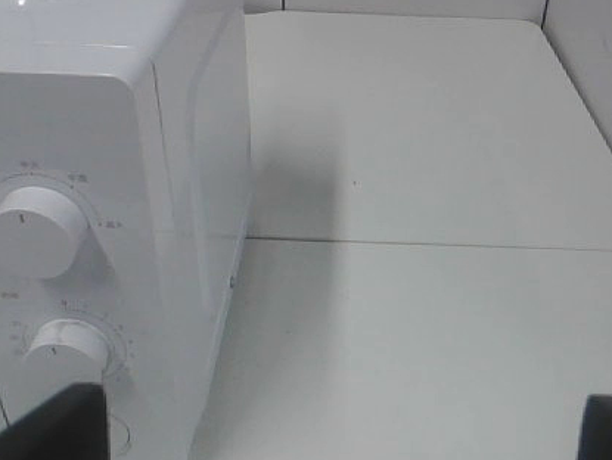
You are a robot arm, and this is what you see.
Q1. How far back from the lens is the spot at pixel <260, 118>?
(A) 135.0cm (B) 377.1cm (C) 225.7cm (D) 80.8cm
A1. D

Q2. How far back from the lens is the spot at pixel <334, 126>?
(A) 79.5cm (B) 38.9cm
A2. A

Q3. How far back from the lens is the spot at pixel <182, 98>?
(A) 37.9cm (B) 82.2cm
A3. A

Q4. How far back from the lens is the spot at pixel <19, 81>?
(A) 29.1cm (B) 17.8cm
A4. A

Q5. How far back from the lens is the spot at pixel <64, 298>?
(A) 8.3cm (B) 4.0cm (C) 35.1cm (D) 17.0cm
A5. C

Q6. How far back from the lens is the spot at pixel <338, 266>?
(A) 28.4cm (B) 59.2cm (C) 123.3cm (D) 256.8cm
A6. B

